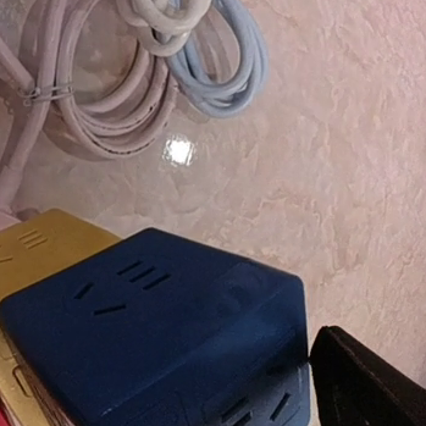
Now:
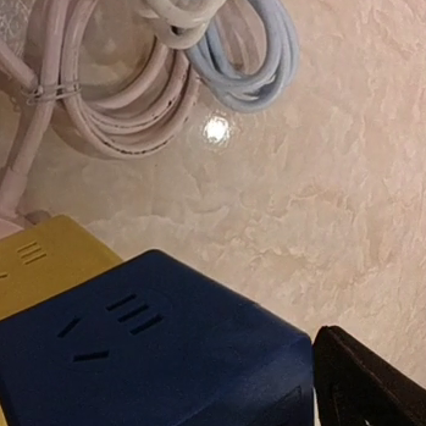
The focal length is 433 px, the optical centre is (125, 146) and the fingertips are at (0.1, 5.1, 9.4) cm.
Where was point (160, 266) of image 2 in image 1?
[160, 239]
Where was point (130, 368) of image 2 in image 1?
[150, 316]
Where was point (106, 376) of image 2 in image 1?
[129, 325]
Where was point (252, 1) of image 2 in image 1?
[225, 16]
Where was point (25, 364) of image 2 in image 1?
[48, 324]
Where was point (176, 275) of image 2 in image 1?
[175, 244]
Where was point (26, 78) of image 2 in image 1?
[24, 80]
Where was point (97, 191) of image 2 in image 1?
[83, 190]
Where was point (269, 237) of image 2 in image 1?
[242, 237]
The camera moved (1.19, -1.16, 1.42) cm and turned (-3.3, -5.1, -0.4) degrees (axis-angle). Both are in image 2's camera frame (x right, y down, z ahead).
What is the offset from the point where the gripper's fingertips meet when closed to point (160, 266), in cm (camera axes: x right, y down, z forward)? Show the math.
Same point in image 1: (160, 239)
Lens distortion: small
Without the rotation = (160, 239) rotated by (3.3, 5.1, 0.4) degrees = (198, 214)
Parallax in y = 214 - 266 = -52 px
Pixels from centre = 214 - 146 = 68 px
Depth = (focal length * move down - pixels from centre * move ahead) / parallax = (433 * (-1.16) - 68 * 1.42) / (-52) = (-502.28 - 96.56) / (-52) = -598.84 / (-52) = 11.5 cm
Right of the camera = (x - centre x) * depth / focal length = (160 - 125) * 11.5 / 433 = 0.9 cm
Down from the camera = (y - centre y) * depth / focal length = (266 - 146) * 11.5 / 433 = 3.2 cm
Offset = (right, down, depth) - fingertips = (0.9, 3.2, 11.5) - (0.1, 5.1, 9.4) = (0.8, -1.9, 2.1) cm
Would the fingertips close on that exact spot? no
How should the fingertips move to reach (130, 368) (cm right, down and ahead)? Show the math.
Same point in image 1: (150, 316)
Lens distortion: too large to triangulate
Estimated depth ≈ 7.7 cm
Right of the camera ≈ 0.1 cm
Down from the camera ≈ 4.3 cm
Offset = (right, down, depth) - fingertips = (0.1, 4.3, 7.7) - (0.1, 5.1, 9.4) = (0.0, -0.8, -1.7) cm
Would the fingertips close on that exact spot? maybe
